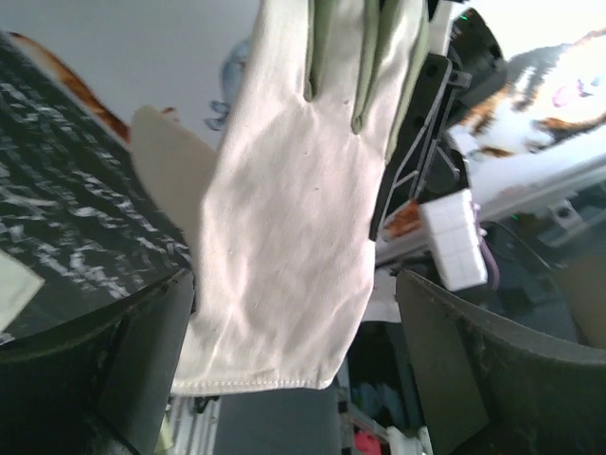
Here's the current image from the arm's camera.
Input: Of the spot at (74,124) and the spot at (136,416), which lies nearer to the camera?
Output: the spot at (136,416)
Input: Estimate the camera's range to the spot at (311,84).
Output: About 187 mm from the camera.
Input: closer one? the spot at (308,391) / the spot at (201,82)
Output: the spot at (201,82)
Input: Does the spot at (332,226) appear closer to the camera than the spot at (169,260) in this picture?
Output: Yep
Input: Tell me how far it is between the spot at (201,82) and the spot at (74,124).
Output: Just about 220 mm.
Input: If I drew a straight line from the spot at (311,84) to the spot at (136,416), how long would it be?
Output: Approximately 160 mm.
